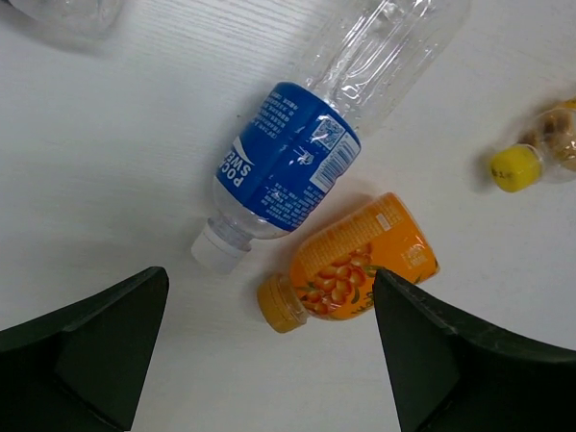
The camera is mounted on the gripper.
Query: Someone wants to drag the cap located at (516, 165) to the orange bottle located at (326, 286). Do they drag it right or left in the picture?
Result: left
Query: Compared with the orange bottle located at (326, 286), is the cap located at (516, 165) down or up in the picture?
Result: up
